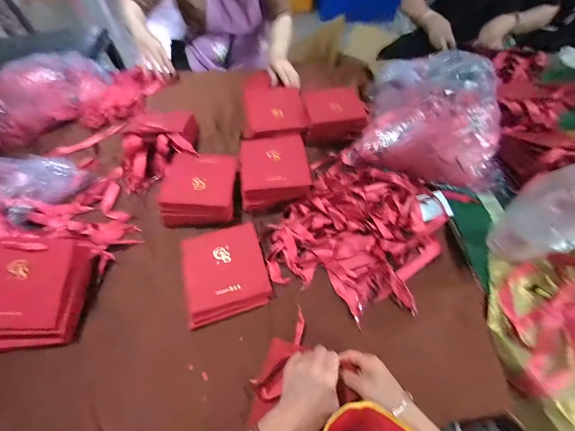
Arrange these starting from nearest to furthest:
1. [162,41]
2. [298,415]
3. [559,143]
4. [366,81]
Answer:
[298,415] → [559,143] → [366,81] → [162,41]

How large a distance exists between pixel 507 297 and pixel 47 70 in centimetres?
119.2

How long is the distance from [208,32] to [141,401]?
1.127 meters

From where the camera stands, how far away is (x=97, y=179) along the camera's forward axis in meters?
0.612

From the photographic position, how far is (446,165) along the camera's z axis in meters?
0.604

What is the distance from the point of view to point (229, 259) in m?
0.488

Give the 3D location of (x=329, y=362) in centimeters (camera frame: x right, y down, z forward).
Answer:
(5.8, 20.2, 36.2)

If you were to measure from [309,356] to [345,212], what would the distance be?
10.98 inches

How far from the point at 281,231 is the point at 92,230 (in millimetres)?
385

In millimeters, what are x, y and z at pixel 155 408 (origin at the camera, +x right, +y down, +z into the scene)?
(-235, 343, 467)

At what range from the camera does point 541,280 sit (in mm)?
517

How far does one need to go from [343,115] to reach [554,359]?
0.626 metres

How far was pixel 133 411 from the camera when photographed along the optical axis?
17.96 inches

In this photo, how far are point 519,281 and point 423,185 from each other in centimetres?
26.4

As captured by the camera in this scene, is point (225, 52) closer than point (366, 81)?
No

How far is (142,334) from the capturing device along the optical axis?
509mm

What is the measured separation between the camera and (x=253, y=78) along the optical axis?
0.782m

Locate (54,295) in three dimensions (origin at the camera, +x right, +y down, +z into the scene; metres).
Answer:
(-0.373, 0.129, 0.422)

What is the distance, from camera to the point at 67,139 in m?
0.745

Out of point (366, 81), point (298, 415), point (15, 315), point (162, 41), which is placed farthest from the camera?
point (162, 41)

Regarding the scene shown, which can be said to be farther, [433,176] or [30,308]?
[433,176]

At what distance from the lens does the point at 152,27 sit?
208.1 centimetres

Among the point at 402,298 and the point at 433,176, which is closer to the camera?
the point at 402,298
